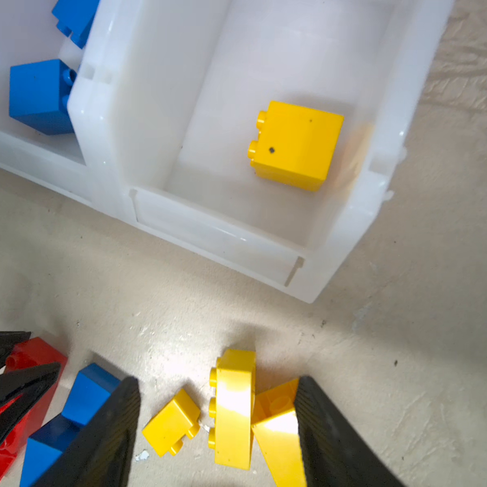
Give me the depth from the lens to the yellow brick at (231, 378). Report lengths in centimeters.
About 14.8 cm from the camera.

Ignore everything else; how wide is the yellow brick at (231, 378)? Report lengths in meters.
0.024 m or so.

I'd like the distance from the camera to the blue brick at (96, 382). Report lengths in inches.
I'd estimate 7.2 in.

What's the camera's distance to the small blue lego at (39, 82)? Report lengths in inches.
Close to 6.9 in.

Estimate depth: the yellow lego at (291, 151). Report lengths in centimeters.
The depth is 14.2 cm.

